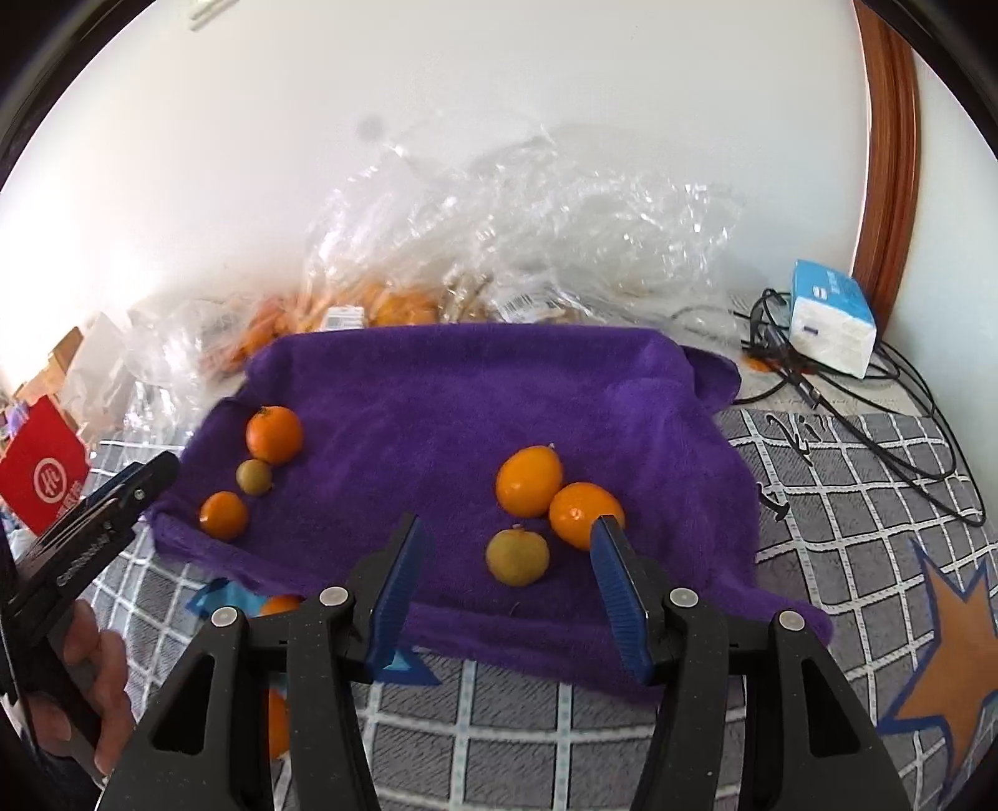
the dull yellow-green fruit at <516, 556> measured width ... 2.8 cm.
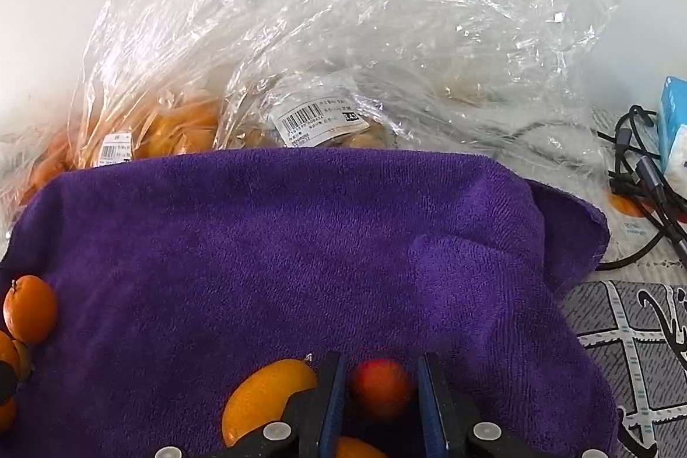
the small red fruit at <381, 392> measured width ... 1.9 cm.
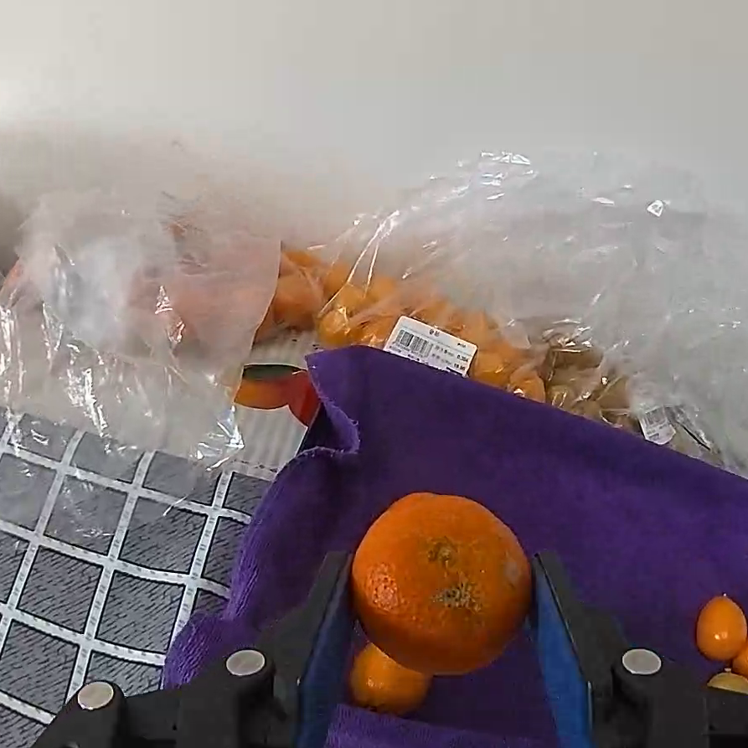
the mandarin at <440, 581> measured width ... 3.9 cm.
